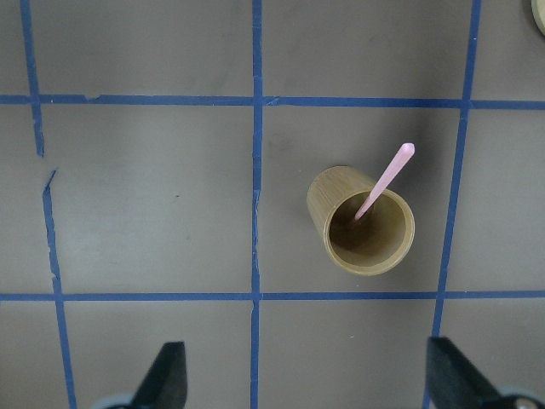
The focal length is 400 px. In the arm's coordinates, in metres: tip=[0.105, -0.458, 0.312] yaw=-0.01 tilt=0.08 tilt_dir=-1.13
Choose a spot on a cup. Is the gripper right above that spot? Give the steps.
Cup: pixel (370, 249)
Where the gripper would land: (275, 205)
Offset right in the image ≈ 0.090 m
Offset up in the image ≈ -0.031 m
Image right, in the arm's axes = (cos(yaw), sin(yaw)) = (cos(-0.01), sin(-0.01)) = (1.000, -0.010)
Image up, in the arm's axes = (-sin(yaw), cos(yaw)) = (0.010, 1.000)
Move = offset right * image right + offset up * image up = 0.090 * (1.000, -0.010) + (-0.031) * (0.010, 1.000) = (0.090, -0.032) m
New position = tip + move = (0.105, -0.458) + (0.090, -0.032) = (0.195, -0.490) m
Length of the move = sqrt(0.090^2 + (-0.032)^2) = 0.096 m
Lined up (within 0.02 m)? 0.096 >= 0.02, so no
